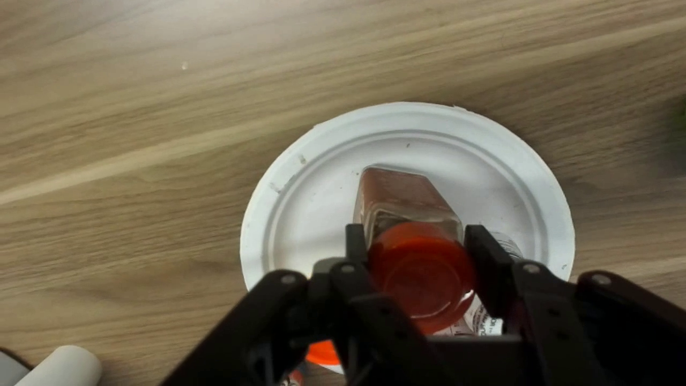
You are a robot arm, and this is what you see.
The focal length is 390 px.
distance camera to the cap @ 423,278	15cm.
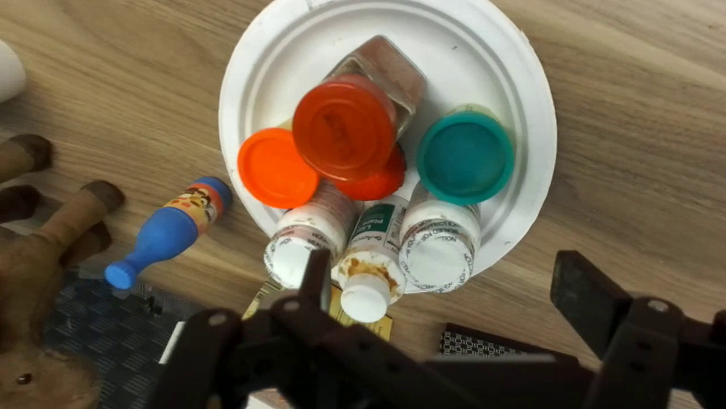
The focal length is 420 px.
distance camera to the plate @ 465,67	25cm.
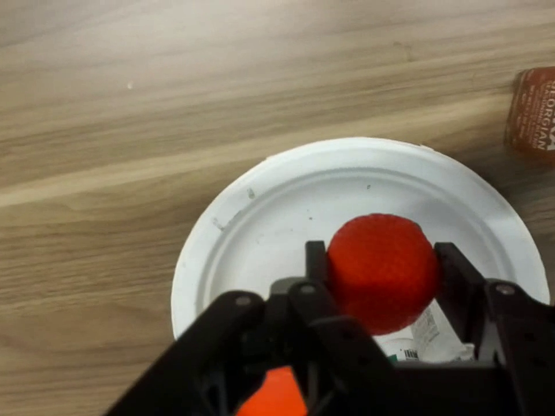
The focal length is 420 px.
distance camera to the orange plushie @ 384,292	14cm.
